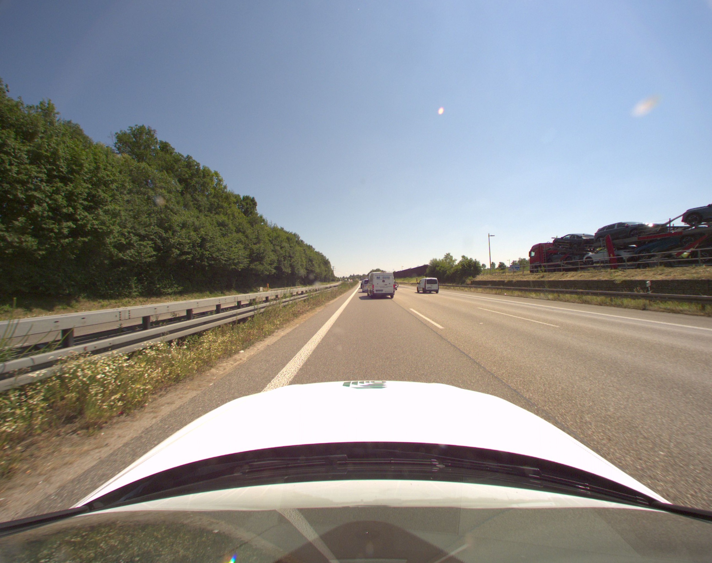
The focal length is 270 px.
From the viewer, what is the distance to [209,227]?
137ft

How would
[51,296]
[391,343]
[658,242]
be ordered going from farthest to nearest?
[51,296]
[658,242]
[391,343]

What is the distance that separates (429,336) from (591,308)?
11.4m

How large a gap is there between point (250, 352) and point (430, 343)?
14.1 feet

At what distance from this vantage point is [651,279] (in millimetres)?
15317

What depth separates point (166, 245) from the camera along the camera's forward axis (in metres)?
32.4

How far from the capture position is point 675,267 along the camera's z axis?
15.5m

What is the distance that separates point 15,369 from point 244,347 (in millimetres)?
3593

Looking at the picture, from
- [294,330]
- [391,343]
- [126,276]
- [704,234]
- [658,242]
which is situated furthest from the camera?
[126,276]

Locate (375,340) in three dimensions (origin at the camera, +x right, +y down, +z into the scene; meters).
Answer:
(0.37, 1.55, 6.95)

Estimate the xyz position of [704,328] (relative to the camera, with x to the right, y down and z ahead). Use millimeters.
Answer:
(10051, 1413, 7785)

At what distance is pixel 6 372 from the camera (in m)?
2.84

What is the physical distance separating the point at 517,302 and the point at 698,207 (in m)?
12.6

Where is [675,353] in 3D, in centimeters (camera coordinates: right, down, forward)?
(627, 145, 531)

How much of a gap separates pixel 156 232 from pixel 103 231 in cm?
1065

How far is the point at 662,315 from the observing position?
35.4ft

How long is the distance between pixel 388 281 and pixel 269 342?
1537 centimetres

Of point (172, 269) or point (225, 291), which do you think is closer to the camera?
point (172, 269)

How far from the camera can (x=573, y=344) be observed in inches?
244

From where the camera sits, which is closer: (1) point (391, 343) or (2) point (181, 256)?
(1) point (391, 343)

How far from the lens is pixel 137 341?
4.62m

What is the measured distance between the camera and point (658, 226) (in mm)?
18704

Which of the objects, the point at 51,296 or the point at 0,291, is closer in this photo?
the point at 0,291
